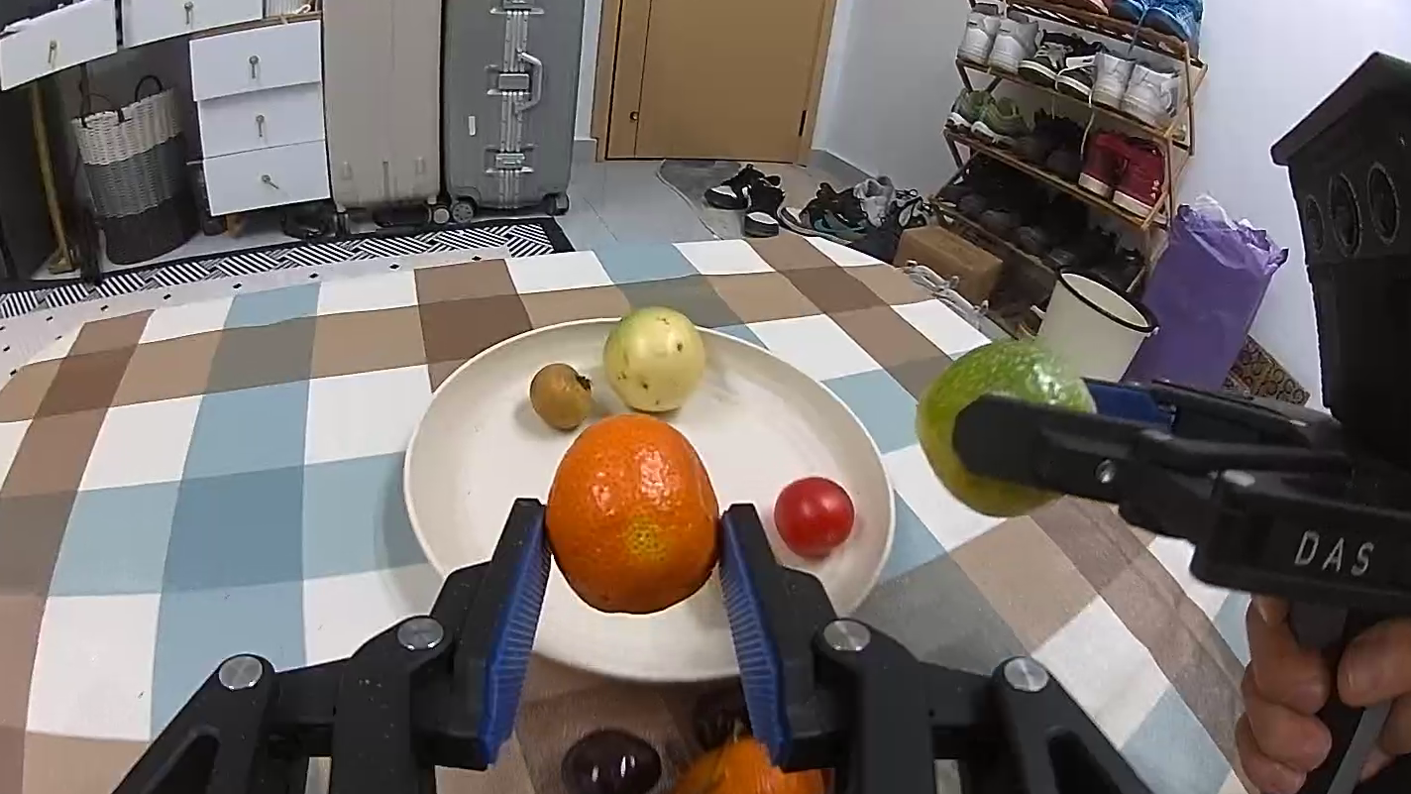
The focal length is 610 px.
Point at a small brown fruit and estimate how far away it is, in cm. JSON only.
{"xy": [559, 396], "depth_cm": 34.7}
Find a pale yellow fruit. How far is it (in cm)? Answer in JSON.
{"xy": [656, 359], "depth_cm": 35.0}
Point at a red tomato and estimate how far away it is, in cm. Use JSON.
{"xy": [812, 514], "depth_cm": 28.4}
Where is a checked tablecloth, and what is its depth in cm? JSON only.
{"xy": [156, 493], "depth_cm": 27.4}
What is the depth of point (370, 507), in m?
0.30
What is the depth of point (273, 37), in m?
1.41
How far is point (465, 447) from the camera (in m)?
0.33
